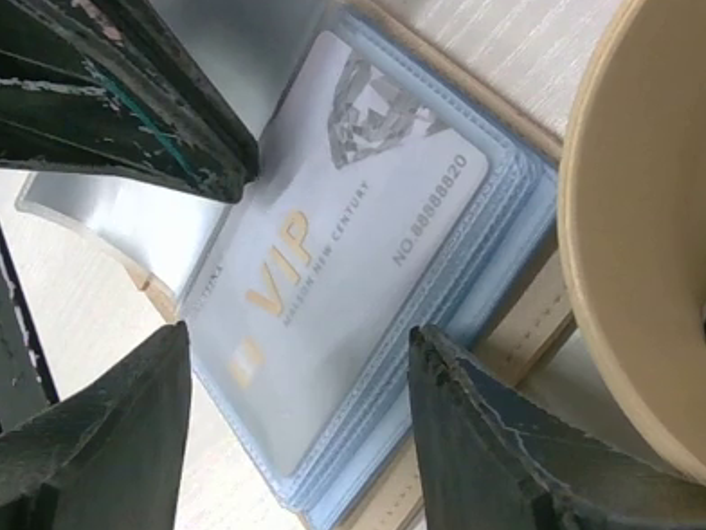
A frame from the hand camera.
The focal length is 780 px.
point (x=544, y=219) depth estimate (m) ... 0.134
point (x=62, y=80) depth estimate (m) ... 0.156
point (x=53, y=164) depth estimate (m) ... 0.173
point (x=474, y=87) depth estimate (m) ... 0.153
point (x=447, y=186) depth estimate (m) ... 0.145
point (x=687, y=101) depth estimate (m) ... 0.106
